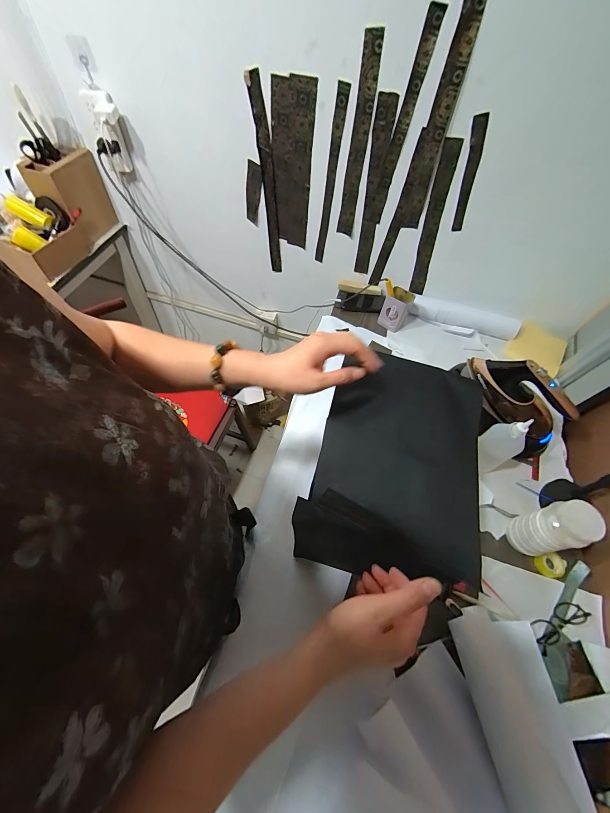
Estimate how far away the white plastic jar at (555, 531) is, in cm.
64.2
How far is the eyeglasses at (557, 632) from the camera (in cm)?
62.2
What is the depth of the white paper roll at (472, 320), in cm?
102.8
